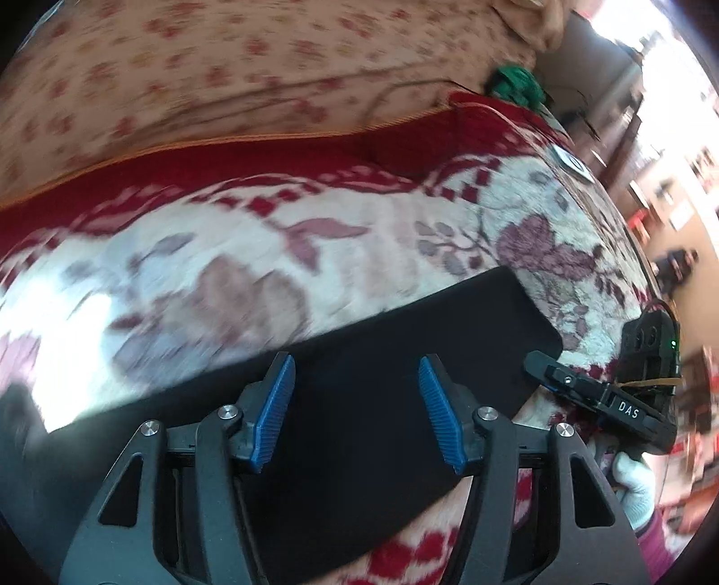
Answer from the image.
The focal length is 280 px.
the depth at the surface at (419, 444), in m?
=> approx. 0.133 m
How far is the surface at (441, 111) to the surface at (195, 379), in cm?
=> approx. 45.1 cm
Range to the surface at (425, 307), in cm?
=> approx. 18.4 cm
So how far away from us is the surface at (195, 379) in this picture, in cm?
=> approx. 11.3 cm
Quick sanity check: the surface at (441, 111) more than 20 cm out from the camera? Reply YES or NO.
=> YES
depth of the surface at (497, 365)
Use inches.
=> approx. 6.9 in
